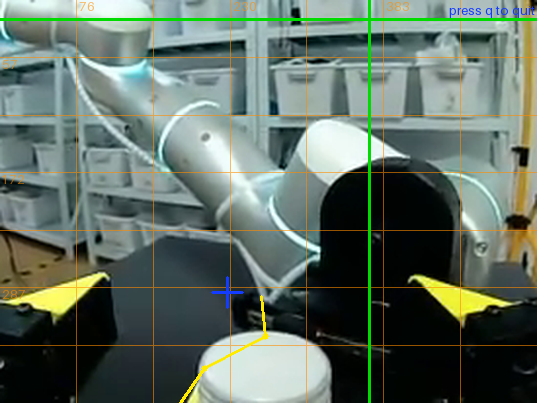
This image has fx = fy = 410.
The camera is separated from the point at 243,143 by 46.2 cm.
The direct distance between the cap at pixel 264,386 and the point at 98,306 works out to 5.1 cm.
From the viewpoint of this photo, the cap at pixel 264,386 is 11.1 cm away.
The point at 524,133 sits 146.8 cm from the camera.
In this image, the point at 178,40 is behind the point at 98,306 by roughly 180.3 cm.
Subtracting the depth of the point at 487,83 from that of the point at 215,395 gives -153.6 cm.
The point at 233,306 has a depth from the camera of 23.3 cm.
